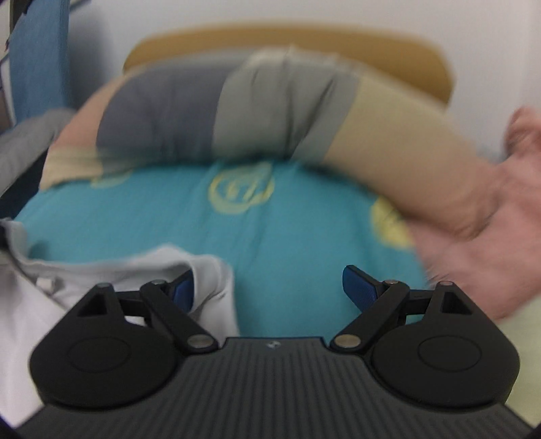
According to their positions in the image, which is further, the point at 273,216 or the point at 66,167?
the point at 66,167

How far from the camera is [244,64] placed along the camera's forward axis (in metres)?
0.28

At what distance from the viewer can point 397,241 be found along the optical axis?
200 mm

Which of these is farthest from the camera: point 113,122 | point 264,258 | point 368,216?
point 113,122

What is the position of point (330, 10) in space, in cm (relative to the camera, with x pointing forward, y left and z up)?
(47.7, -14.2, 50.0)

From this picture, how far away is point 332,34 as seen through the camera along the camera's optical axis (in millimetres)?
460

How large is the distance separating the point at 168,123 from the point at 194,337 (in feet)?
0.85

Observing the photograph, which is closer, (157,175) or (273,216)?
(273,216)

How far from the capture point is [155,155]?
273mm

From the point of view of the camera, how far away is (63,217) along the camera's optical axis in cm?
21.4

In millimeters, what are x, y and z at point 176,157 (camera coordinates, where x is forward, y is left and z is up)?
(278, 116, 60)

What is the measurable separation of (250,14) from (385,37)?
0.35 meters

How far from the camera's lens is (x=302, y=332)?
0.15m

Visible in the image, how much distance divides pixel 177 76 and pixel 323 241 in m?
0.26

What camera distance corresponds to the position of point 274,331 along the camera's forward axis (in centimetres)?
14.6

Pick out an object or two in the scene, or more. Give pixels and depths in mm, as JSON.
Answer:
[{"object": "quilt", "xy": [264, 115], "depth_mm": 258}, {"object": "mustard headboard", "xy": [406, 57], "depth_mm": 441}]

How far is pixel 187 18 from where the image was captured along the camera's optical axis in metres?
0.52

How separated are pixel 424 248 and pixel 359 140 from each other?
12.4cm
